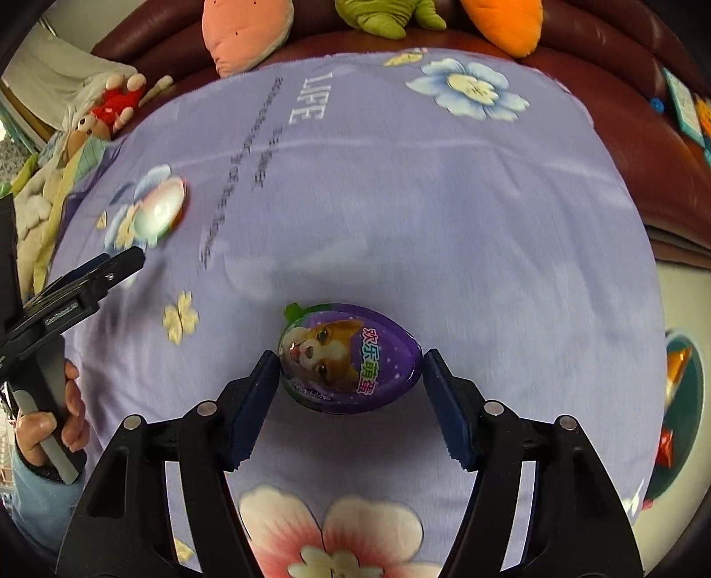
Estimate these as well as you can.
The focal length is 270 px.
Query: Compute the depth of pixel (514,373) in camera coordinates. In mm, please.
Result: Somewhere near 132 millimetres.
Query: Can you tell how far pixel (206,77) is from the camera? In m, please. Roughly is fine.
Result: Somewhere near 0.54 metres.
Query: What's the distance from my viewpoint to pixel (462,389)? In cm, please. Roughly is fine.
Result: About 8 centimetres.
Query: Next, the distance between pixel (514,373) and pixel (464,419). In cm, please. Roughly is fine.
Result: 9 centimetres
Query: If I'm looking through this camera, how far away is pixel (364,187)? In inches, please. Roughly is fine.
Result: Depth: 8 inches.
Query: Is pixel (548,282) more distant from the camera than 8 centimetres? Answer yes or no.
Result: yes
